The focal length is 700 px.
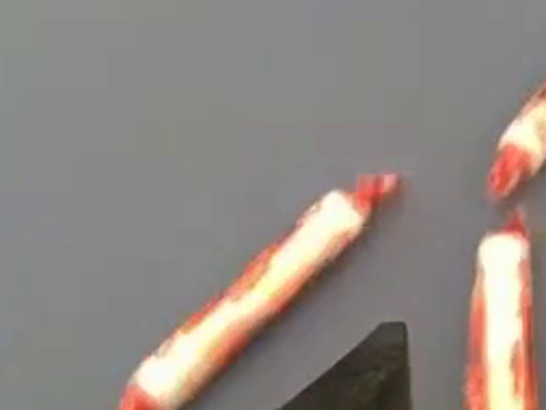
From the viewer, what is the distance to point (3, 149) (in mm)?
212

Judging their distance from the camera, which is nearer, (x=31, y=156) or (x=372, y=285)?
(x=372, y=285)

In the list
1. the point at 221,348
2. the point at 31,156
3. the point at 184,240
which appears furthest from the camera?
the point at 31,156

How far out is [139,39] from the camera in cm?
22.6

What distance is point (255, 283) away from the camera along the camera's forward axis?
0.534 ft

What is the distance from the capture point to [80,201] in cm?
19.7

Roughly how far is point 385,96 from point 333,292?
6.1 centimetres

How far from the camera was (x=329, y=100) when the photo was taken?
0.199 m

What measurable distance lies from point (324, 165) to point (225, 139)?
0.096ft

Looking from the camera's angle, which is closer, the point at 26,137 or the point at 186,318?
the point at 186,318

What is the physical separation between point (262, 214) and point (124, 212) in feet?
0.118

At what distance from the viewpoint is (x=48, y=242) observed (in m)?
0.192

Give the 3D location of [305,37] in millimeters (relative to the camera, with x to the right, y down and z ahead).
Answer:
(11, -50, 214)

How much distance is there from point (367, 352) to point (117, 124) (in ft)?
0.448

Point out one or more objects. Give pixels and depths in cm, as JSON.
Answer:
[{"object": "thin pink-white wrapped candy stick", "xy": [497, 387], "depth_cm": 13.8}]

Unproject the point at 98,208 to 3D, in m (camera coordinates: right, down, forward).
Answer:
(-0.044, 0.001, 0.195)

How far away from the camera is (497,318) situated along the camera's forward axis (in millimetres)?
145

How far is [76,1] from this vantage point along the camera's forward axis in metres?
0.241
